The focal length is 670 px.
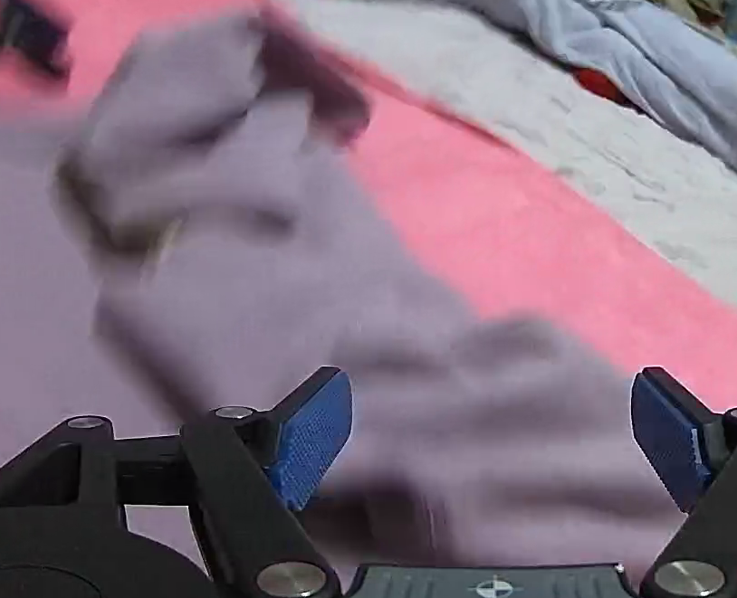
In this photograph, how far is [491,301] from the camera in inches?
15.55

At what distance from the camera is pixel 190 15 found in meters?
0.578

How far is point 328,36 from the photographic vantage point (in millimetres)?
724

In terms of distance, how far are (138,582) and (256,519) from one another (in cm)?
1.7

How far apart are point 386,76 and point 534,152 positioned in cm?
17.4

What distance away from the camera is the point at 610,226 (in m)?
0.557

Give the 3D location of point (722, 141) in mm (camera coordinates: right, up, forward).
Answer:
(554, 244, 939)

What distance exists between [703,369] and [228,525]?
421mm

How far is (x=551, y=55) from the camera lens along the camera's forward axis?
1.047m

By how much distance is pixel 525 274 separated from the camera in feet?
1.421

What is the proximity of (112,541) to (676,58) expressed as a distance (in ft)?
3.675

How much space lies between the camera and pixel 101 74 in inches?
16.86

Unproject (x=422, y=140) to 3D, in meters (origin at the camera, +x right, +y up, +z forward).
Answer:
(0.043, 0.131, 0.549)

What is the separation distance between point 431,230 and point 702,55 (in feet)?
2.634

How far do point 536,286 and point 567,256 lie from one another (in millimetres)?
62

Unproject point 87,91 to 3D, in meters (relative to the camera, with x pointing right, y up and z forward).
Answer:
(-0.190, 0.128, 0.404)

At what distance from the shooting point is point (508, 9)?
1056 mm

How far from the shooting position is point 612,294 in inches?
17.95
